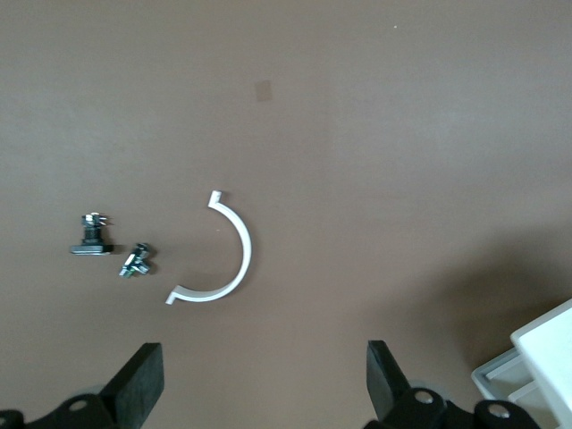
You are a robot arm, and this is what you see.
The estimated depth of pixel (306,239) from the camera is 55.1 cm.
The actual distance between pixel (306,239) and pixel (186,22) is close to 37.5 cm.
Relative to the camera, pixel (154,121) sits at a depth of 53.1 cm.
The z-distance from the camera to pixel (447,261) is 55.4 cm.
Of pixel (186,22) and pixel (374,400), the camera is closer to pixel (374,400).
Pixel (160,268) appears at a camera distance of 55.8 cm.
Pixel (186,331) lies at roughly 57.0 cm from the camera.
